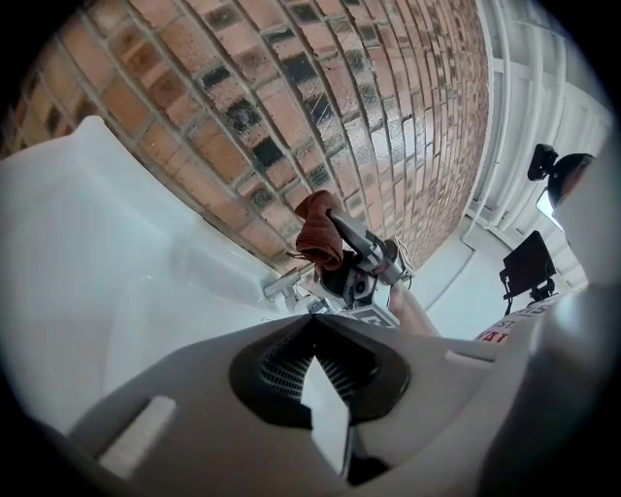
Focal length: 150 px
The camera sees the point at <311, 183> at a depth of 29 cm.
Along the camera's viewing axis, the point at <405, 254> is 23 cm out.
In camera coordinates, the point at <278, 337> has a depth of 7 cm.
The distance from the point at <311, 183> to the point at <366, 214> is 22 cm.
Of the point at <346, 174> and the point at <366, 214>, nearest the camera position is the point at <346, 174>.
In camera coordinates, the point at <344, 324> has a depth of 9 cm.
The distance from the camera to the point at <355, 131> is 25 cm.
